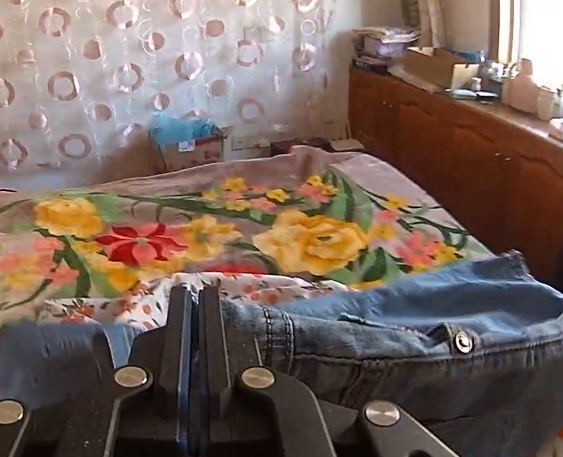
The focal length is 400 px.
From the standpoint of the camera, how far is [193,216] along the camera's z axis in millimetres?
1133

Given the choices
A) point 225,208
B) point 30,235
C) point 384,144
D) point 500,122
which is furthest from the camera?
point 384,144

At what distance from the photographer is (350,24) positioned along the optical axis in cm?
208.3

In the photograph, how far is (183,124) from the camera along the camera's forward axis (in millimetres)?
1916

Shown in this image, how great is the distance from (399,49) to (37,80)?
1852 millimetres

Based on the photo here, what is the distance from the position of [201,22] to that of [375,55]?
0.97 meters

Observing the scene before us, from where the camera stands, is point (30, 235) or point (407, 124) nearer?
point (30, 235)

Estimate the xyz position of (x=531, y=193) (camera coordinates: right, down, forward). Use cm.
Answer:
(102.2, -11.9, 138.5)

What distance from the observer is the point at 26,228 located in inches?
37.57

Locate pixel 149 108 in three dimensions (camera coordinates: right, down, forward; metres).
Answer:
(-0.640, -0.599, 1.838)

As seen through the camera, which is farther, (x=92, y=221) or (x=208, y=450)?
(x=92, y=221)

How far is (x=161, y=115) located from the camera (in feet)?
6.20

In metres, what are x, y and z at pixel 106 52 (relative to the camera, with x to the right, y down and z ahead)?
(-0.787, -0.827, 1.605)

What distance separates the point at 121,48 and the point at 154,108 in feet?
1.15

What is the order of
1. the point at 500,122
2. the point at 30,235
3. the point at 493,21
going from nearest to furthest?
the point at 30,235 → the point at 500,122 → the point at 493,21

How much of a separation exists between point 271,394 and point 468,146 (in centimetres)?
182.2

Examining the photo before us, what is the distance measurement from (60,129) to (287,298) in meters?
1.50

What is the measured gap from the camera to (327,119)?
7.464 ft

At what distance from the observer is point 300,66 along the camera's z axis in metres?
2.06

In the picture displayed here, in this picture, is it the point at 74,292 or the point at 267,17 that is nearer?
the point at 74,292

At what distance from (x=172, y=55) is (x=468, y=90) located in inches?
57.22

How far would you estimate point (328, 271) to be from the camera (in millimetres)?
956

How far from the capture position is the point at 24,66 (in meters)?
1.44
